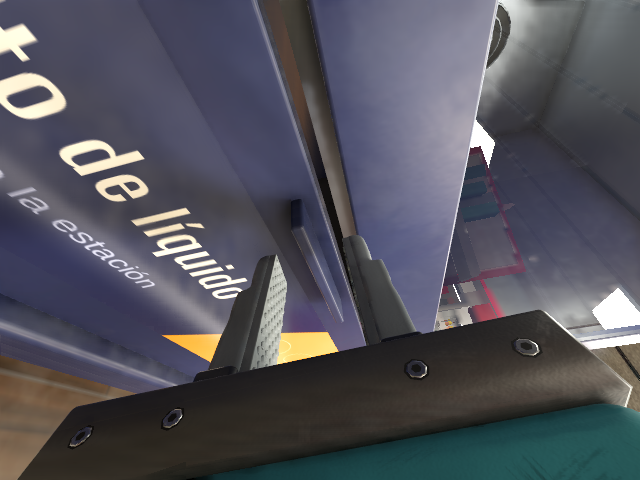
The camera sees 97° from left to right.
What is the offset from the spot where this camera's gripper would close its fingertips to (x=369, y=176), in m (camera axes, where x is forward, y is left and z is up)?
(-0.012, -0.028, 0.043)

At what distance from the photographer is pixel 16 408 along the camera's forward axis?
284 millimetres

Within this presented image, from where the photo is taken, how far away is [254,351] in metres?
0.090

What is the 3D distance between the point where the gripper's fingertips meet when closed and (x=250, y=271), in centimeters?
6.8

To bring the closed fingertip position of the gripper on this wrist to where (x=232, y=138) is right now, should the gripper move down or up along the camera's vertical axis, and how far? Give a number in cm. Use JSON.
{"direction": "up", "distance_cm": 5.6}

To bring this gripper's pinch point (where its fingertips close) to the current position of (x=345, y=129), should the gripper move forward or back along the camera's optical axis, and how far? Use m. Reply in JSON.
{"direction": "back", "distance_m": 0.032}

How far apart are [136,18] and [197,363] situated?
1.132 ft

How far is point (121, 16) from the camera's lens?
8.9 cm

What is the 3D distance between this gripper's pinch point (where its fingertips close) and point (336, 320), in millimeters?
90

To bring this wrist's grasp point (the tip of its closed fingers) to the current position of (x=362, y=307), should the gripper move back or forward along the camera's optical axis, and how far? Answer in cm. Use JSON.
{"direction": "back", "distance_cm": 5.7}

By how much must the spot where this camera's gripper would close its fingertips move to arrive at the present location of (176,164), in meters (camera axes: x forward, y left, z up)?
(-0.021, 0.063, 0.046)

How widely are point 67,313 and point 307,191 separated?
0.228m

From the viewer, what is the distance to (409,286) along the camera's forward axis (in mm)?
228

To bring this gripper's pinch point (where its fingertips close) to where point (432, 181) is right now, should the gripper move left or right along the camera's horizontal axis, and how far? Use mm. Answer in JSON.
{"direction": "right", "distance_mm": 61}

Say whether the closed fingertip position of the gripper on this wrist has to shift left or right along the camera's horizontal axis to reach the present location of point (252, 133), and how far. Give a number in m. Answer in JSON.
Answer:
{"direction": "left", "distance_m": 0.026}

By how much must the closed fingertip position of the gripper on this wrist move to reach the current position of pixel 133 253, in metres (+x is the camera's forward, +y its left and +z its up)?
(0.025, 0.112, 0.003)

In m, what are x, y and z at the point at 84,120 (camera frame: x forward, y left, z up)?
(0.113, 0.093, 0.047)

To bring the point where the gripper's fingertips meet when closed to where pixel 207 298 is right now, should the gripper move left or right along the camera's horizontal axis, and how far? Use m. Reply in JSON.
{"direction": "left", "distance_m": 0.086}

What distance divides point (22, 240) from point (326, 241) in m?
0.174

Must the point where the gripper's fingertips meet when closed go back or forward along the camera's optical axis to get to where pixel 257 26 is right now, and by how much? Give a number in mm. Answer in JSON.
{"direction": "back", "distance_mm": 58}
